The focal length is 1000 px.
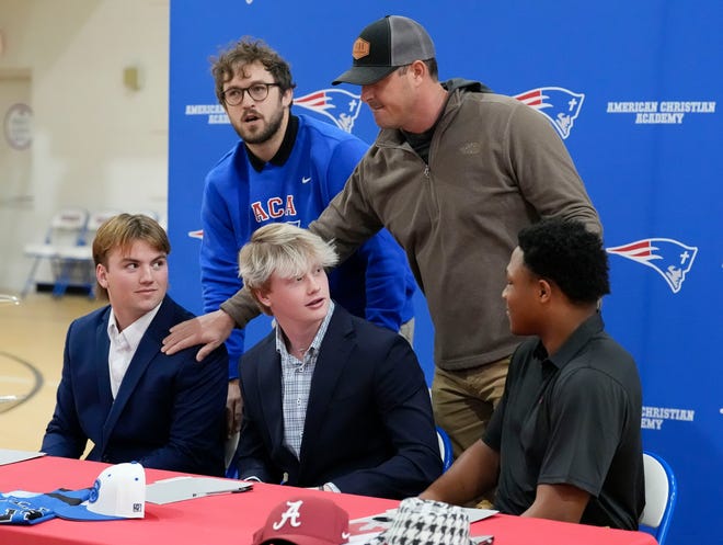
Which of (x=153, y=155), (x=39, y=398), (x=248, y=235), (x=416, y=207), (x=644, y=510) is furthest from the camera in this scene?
(x=153, y=155)

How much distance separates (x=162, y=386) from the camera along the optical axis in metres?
2.99

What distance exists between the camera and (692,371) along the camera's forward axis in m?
3.68

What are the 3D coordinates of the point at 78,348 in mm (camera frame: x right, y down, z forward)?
(-900, 240, 3172)

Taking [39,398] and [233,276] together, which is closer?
[233,276]

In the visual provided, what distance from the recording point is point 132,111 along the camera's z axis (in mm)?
12117

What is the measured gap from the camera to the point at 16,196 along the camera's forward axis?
13344 millimetres

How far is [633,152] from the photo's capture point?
376cm

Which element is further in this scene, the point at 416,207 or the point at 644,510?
the point at 416,207

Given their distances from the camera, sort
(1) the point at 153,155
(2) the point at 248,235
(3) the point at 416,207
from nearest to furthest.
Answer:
1. (3) the point at 416,207
2. (2) the point at 248,235
3. (1) the point at 153,155

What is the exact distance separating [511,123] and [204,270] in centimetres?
135

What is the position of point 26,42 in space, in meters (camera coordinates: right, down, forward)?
(-4.28, -2.94, 12.76)

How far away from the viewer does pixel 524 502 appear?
2316 mm

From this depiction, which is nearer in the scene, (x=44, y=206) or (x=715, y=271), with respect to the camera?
(x=715, y=271)

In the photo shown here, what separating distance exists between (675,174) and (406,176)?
3.85 feet

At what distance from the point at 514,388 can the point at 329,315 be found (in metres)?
0.60

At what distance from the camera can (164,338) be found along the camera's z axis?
3055 mm

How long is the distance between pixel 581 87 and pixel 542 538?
2398 millimetres

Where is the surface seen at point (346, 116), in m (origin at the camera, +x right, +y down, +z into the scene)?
(-0.07, -0.69, 4.41)

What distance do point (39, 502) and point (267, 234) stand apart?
3.32ft

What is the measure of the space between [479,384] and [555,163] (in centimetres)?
71

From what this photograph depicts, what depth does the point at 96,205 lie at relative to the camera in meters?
12.6

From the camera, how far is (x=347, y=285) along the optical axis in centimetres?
345
